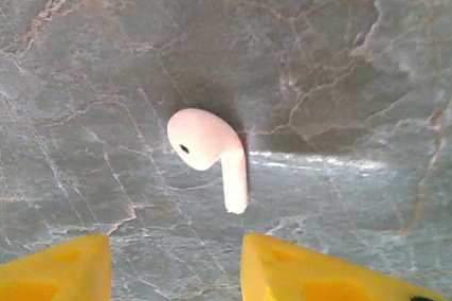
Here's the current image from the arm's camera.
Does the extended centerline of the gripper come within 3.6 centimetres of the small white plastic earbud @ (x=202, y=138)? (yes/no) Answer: Yes
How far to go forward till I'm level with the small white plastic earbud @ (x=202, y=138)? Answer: 0.8 inches
